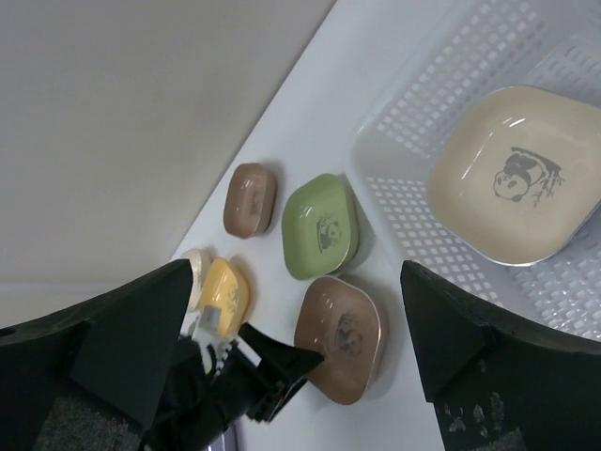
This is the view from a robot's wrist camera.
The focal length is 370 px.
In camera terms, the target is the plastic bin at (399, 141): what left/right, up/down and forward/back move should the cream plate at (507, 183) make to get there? left: 95 mm / up: 50 mm / forward: 43 mm
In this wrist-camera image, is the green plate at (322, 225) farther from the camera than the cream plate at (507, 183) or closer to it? farther
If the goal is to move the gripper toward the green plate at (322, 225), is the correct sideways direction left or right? right
